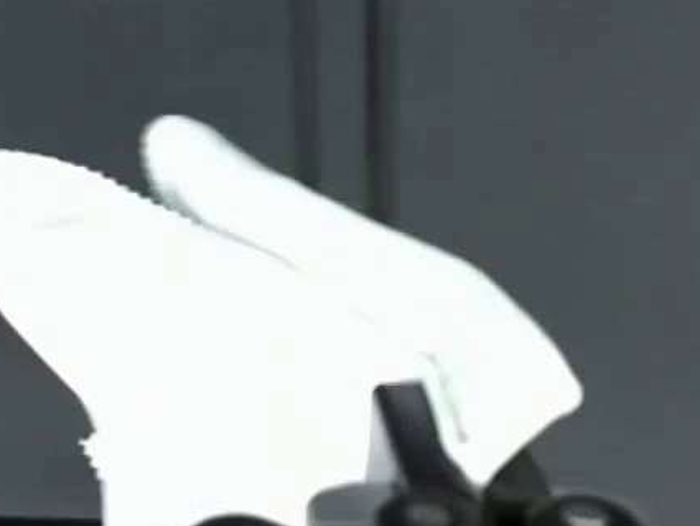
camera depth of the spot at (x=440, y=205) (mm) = 482
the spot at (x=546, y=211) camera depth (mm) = 488
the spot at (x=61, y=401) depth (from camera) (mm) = 504
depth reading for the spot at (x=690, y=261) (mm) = 502
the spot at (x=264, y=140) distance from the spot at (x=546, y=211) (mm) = 115
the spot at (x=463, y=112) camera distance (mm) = 467
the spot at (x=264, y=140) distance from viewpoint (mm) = 464
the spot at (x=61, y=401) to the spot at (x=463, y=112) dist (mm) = 204
